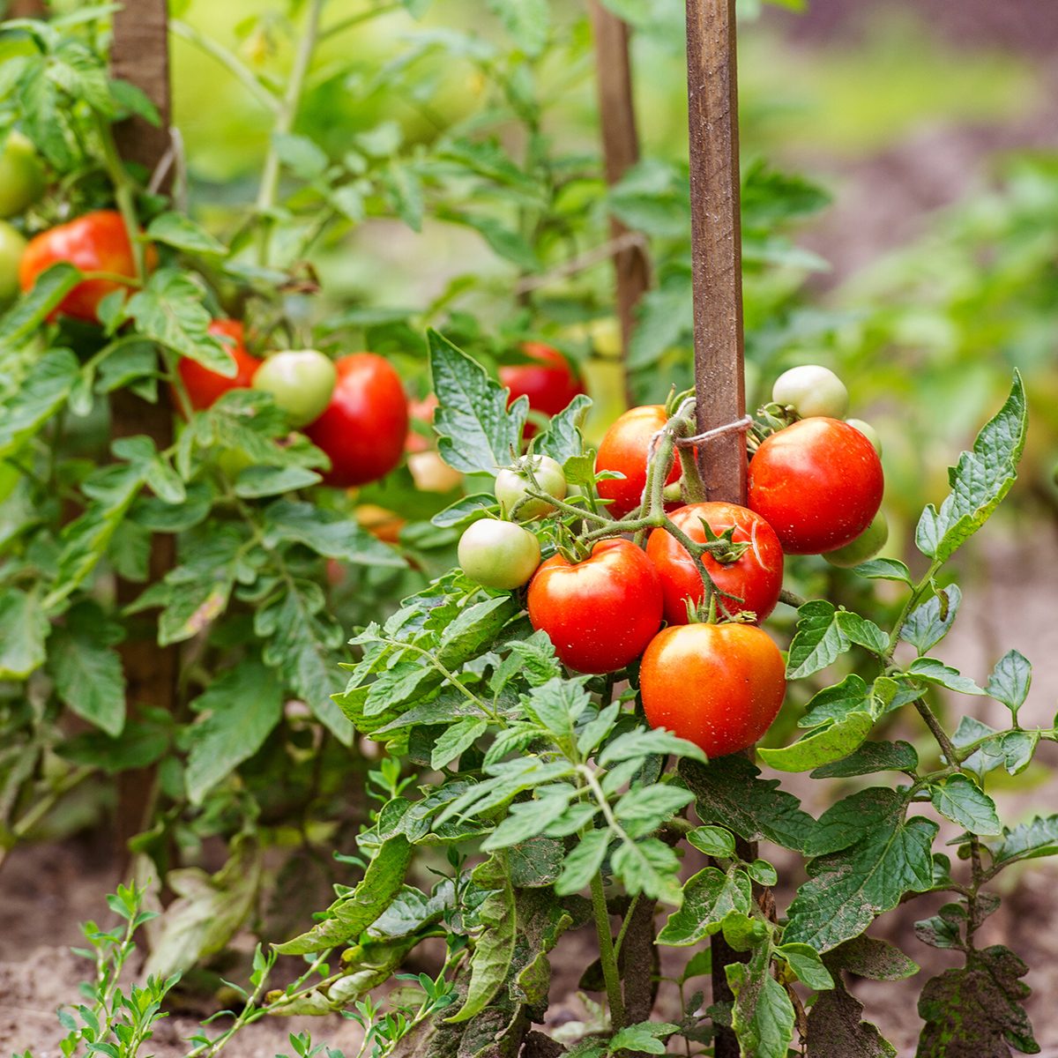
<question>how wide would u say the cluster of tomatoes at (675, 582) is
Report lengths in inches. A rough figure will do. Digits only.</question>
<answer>7</answer>
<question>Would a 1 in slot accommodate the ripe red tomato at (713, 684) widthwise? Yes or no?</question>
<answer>no</answer>
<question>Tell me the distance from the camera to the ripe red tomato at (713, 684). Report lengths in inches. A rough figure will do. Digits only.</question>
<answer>29</answer>
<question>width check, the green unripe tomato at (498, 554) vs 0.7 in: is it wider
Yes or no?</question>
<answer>yes</answer>
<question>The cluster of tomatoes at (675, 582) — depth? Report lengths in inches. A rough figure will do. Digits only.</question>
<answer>31</answer>
